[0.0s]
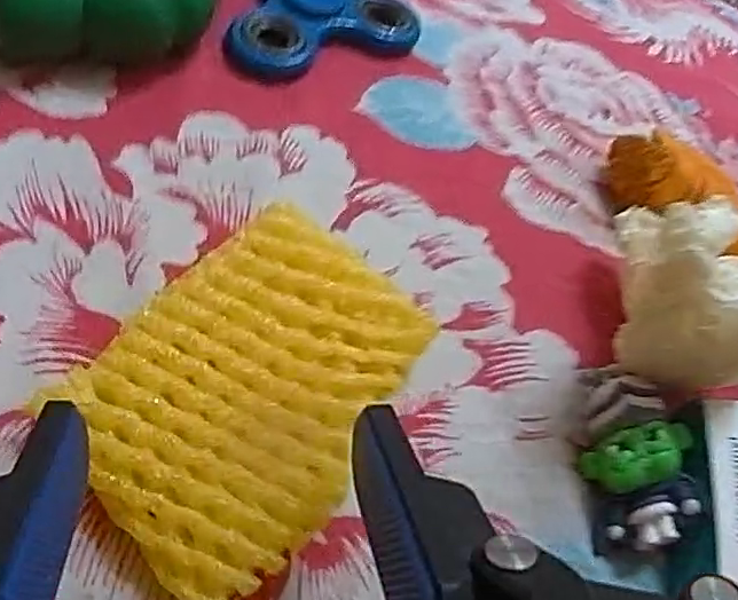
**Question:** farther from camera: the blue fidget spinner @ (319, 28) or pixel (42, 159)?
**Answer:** The blue fidget spinner @ (319, 28)

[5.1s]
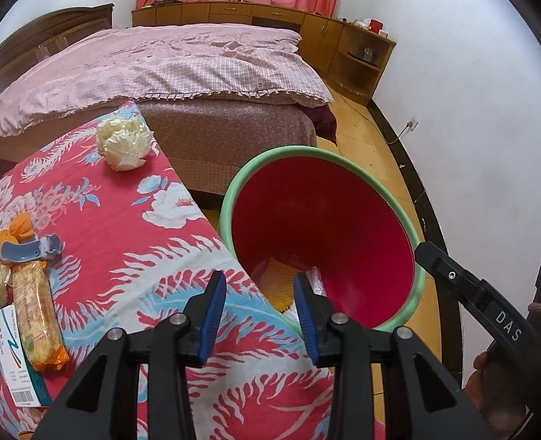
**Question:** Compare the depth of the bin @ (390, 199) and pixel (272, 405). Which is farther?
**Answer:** The bin @ (390, 199)

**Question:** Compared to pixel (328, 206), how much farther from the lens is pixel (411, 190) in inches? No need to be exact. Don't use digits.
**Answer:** Thirty-three inches

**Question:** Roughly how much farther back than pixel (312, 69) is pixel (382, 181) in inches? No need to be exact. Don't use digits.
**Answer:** Twenty-six inches

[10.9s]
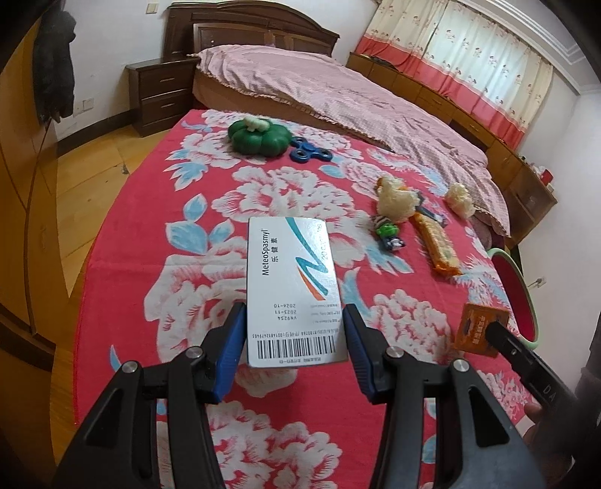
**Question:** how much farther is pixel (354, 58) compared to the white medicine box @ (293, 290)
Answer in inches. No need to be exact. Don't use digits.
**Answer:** Eighty-nine inches

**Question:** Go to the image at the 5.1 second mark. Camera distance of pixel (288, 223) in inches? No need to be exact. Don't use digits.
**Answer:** Fourteen inches

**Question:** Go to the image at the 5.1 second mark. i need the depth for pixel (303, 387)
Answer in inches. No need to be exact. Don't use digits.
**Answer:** Four inches

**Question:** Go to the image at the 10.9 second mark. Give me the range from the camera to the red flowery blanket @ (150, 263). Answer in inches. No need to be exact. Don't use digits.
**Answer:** Six inches

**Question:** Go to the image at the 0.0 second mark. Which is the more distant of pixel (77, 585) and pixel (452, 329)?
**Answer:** Pixel (452, 329)

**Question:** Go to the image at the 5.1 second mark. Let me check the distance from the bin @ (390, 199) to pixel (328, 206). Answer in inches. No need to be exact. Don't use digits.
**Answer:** Four inches

